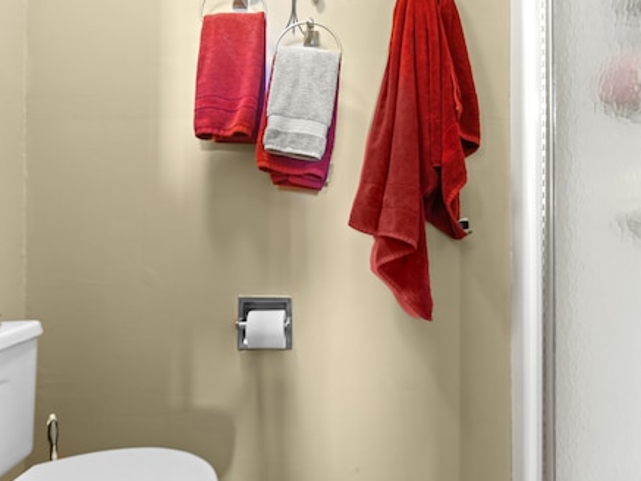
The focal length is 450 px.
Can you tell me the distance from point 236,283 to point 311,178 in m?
0.39

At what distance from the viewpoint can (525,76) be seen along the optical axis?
123cm

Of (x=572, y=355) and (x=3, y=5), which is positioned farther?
(x=3, y=5)

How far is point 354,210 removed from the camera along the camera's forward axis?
118 centimetres

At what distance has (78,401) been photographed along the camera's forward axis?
1.36m

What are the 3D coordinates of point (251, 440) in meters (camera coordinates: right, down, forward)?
(-0.20, 0.59, 1.34)

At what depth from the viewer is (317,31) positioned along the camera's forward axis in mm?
1308

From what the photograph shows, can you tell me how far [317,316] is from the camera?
1342 mm

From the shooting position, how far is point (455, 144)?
1157 millimetres

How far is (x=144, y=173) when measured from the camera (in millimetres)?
1360

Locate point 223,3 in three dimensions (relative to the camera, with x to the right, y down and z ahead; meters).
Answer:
(-0.28, -0.70, 1.34)

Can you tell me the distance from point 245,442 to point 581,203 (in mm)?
1107

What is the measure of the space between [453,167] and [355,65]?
0.44m

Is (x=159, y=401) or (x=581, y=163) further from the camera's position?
(x=159, y=401)

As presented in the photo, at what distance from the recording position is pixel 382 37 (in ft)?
4.33

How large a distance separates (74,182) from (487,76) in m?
1.27

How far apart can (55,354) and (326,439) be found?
2.74 feet

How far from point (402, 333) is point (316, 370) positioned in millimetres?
277

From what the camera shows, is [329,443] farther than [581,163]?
Yes

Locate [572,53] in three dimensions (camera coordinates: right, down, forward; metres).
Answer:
(0.60, -0.44, 1.05)

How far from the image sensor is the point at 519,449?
4.20ft
